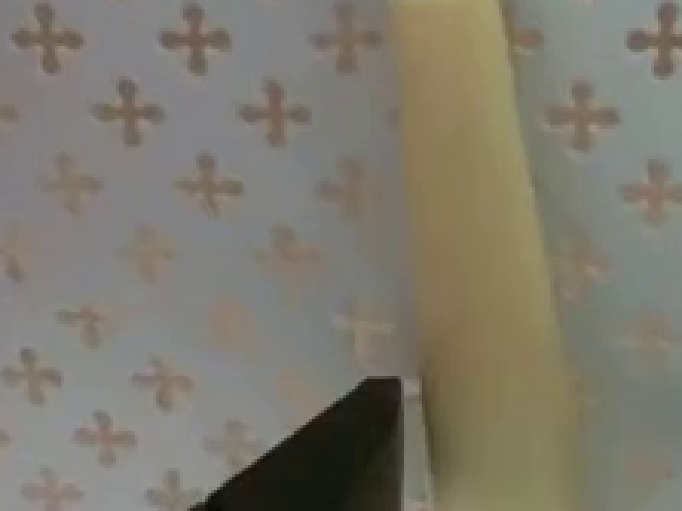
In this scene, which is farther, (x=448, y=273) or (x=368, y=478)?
(x=448, y=273)

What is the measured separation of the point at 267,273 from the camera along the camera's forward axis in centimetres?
11.3

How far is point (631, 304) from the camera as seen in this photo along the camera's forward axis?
107mm

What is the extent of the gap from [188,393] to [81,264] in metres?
0.020

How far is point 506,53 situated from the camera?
0.097m

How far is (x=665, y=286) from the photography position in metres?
0.105

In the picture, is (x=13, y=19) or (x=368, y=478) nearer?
(x=368, y=478)

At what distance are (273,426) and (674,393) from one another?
48 mm

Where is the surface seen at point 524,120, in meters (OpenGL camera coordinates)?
(0.019, 0.014, -0.102)

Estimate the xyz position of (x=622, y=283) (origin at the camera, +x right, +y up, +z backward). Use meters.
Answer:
(0.031, -0.003, -0.106)

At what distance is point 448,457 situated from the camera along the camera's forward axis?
110 millimetres

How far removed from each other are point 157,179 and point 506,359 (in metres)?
0.043

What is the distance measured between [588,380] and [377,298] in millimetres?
26

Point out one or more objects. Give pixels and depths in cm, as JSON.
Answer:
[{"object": "knife", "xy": [469, 273], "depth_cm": 10.3}]

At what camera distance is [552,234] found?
10.6 cm

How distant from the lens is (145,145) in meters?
0.110

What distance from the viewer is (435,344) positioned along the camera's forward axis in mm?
107
